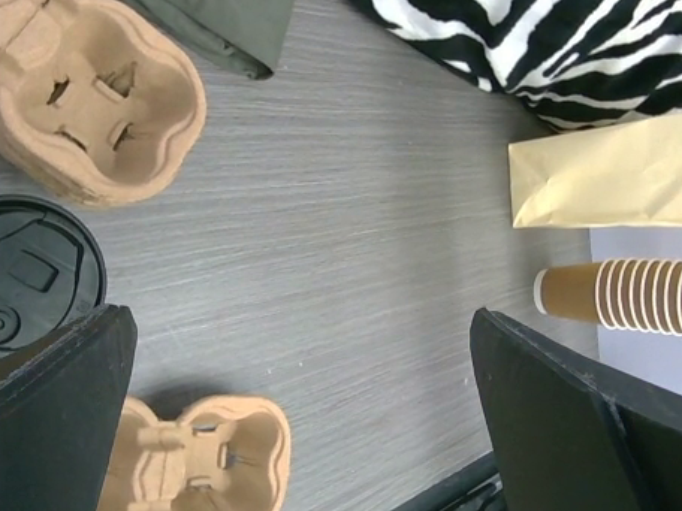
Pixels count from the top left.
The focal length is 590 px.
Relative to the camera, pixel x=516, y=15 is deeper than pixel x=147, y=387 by 15.6 centimeters.
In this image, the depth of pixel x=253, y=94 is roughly 49.3 centimeters.
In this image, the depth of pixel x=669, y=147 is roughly 62.8 centimeters.
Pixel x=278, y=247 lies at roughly 50.8 centimeters from the camera.
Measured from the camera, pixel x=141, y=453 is 37.8 centimeters away.
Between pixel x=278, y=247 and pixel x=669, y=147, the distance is 43.1 centimeters.
